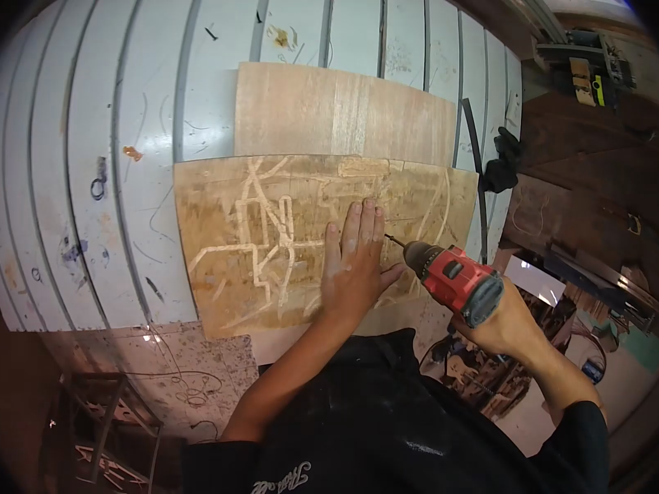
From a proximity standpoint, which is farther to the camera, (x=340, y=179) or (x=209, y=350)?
(x=209, y=350)

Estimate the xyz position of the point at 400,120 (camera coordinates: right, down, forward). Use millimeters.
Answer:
(109, -196, 344)

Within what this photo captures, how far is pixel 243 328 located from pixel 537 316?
2.51m

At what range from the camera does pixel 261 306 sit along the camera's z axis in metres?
0.36

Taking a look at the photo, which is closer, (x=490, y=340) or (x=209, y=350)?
(x=490, y=340)

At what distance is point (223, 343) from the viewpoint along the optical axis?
1361mm

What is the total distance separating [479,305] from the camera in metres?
0.20

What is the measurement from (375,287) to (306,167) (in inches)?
8.00

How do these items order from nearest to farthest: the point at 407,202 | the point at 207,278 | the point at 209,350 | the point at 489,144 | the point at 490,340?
the point at 490,340
the point at 207,278
the point at 407,202
the point at 489,144
the point at 209,350

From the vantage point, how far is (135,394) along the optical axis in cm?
120.0

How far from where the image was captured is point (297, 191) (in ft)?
1.03

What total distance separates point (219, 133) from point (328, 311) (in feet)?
1.00

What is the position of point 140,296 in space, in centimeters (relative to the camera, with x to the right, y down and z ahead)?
(-32.1, 8.0, 33.6)

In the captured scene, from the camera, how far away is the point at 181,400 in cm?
136.9

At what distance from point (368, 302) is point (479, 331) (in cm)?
17.8

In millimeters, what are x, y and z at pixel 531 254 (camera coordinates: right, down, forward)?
(1684, 41, 1616)

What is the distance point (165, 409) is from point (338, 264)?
2.01 m

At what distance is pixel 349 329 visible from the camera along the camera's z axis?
36.3cm

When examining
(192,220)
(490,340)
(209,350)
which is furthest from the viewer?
(209,350)

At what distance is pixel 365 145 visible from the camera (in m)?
0.34

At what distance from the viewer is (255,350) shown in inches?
16.33

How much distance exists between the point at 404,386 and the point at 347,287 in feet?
0.54
